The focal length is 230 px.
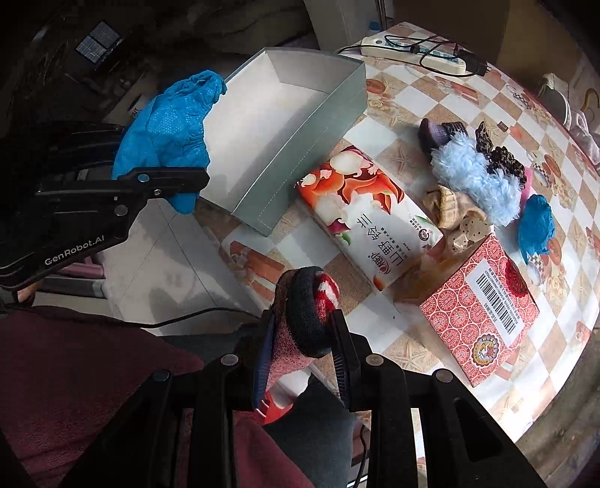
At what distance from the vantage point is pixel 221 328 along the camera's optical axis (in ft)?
3.039

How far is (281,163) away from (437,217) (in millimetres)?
202

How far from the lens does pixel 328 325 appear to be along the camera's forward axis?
0.352ft

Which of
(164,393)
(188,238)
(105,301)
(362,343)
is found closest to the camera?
(164,393)

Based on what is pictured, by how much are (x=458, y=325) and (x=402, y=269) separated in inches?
3.91

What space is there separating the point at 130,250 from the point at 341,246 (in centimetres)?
153.3

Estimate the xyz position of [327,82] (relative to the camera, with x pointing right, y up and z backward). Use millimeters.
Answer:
(44, 299, -316)

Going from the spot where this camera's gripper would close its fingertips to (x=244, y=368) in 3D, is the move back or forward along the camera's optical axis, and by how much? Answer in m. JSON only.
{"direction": "back", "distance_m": 0.053}

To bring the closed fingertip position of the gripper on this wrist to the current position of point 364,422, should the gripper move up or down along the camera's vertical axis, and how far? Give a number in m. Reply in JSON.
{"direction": "down", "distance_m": 0.185}

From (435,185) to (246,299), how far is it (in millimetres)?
809

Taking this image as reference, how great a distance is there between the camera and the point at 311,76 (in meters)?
0.318

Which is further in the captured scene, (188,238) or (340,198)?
(188,238)

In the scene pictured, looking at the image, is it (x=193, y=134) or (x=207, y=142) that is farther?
(x=207, y=142)

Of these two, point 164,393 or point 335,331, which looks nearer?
point 164,393

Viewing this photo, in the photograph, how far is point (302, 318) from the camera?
10.6cm

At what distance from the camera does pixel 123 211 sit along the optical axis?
8.3 cm

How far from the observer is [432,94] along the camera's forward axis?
0.291m

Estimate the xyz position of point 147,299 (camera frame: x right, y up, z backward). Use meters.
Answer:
(-0.887, -0.248, -1.097)

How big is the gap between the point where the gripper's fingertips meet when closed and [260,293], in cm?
18.6

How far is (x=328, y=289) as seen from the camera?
11.6 cm

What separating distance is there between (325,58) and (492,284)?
368 mm

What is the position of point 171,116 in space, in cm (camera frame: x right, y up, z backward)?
(-7.5, 8.0, -9.9)

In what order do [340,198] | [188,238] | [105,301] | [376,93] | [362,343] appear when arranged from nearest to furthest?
[362,343], [340,198], [376,93], [188,238], [105,301]

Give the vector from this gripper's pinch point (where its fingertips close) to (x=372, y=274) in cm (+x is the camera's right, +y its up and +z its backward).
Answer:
(6.8, 1.9, -8.8)

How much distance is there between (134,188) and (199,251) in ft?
3.356

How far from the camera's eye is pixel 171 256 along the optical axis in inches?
42.66

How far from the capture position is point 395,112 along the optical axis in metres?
0.306
